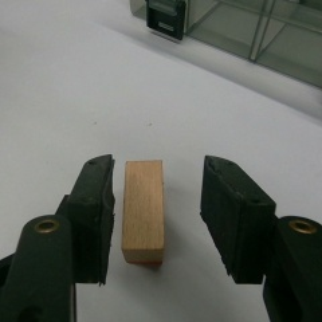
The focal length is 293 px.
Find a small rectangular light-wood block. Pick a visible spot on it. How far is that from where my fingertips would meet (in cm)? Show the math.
Where the fingertips would meet: at (156, 177), depth ≈ 11.2 cm
Small rectangular light-wood block: at (144, 208), depth ≈ 9.3 cm
Ahead = object depth − fingertip depth = 9.3 − 11.2 = -1.9 cm
Right of the fingertips ≈ -0.5 cm
Down from the fingertips ≈ 0.9 cm
Total distance = √(ahead² + right² + down²) = √((-1.9)² + (-0.5)² + 0.9²) = 2.2 cm
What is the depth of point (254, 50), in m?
0.168
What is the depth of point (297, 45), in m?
0.148
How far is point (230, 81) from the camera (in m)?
0.170
